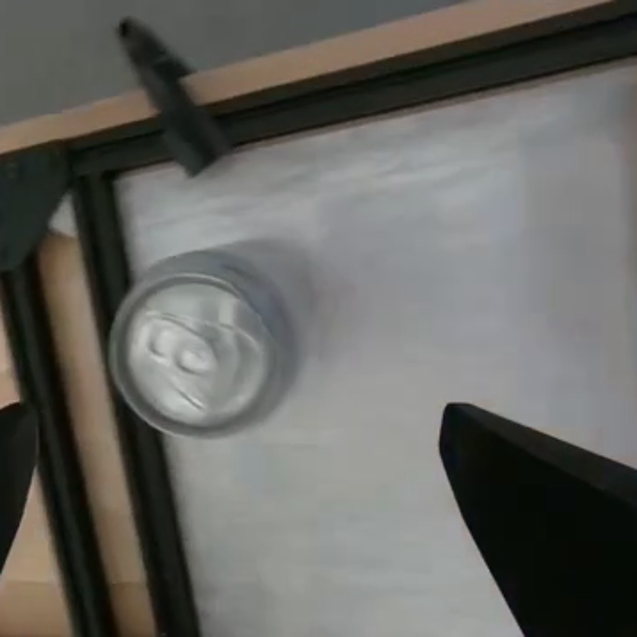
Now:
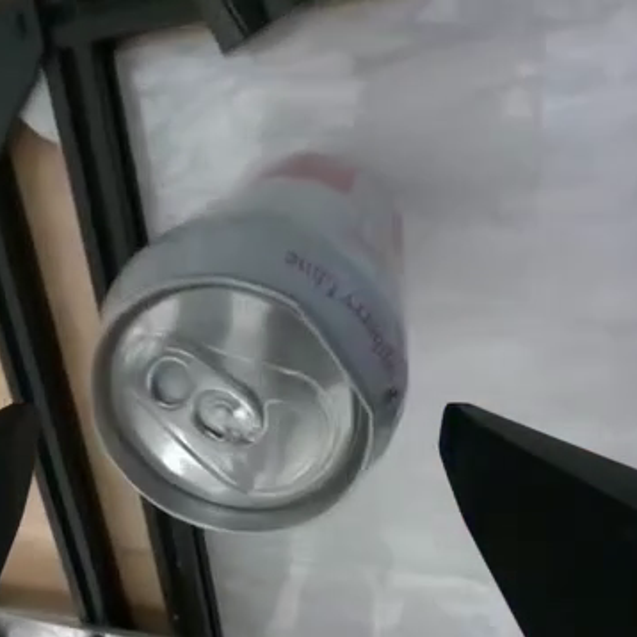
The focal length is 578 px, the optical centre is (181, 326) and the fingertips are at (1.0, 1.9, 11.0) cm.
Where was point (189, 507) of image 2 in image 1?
[177, 430]
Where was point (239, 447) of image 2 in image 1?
[204, 377]
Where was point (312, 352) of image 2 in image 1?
[240, 321]
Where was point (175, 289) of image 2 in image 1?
[164, 282]
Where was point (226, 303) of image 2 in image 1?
[191, 297]
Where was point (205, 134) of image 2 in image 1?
[179, 231]
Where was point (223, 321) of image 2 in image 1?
[191, 301]
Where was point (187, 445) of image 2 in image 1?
[175, 385]
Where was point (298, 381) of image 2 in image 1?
[236, 333]
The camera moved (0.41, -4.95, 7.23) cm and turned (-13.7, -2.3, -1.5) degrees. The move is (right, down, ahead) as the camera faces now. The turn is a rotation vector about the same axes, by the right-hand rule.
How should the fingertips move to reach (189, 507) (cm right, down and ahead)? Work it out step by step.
Same point in image 1: (177, 430)
Lens distortion: small
Without the rotation = (177, 430) rotated by (13.7, 2.3, 1.5) degrees = (199, 291)
Disparity in y = 291 - 507 = -216 px
Pixels from centre = 291 - 326 = -35 px
Depth = (focal length · move down - pixels from centre · move ahead) / disparity = (578 · (-4.95) - (-35) · 7.23) / (-216) = (-2861.1 - (-253.05)) / (-216) = -2608.05 / (-216) = 12.1 cm
Right of the camera = (x - centre x) · depth / focal length = (189 - 181) · 12.1 / 578 = 0.2 cm
Down from the camera = (y - centre y) · depth / focal length = (507 - 326) · 12.1 / 578 = 3.8 cm
From the fingertips = (right, down, depth) - fingertips = (0.2, 3.8, 12.1) - (1.0, 1.9, 11.0) = (-0.8, 1.9, 1.1) cm
Between the fingers? no
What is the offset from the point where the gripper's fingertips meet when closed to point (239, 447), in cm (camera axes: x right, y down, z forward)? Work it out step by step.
Same point in image 1: (204, 377)
Lens distortion: small
Without the rotation = (204, 377) rotated by (13.7, 2.3, 1.5) degrees = (228, 239)
Disparity in y = 239 - 447 = -208 px
Pixels from centre = 239 - 326 = -87 px
Depth = (focal length · move down - pixels from centre · move ahead) / disparity = (578 · (-4.95) - (-87) · 7.23) / (-208) = (-2861.1 - (-629.01)) / (-208) = -2232.09 / (-208) = 10.7 cm
Right of the camera = (x - centre x) · depth / focal length = (239 - 181) · 10.7 / 578 = 1.1 cm
Down from the camera = (y - centre y) · depth / focal length = (447 - 326) · 10.7 / 578 = 2.2 cm
From the fingertips = (right, down, depth) - fingertips = (1.1, 2.2, 10.7) - (1.0, 1.9, 11.0) = (0.1, 0.3, -0.3) cm
Between the fingers? yes
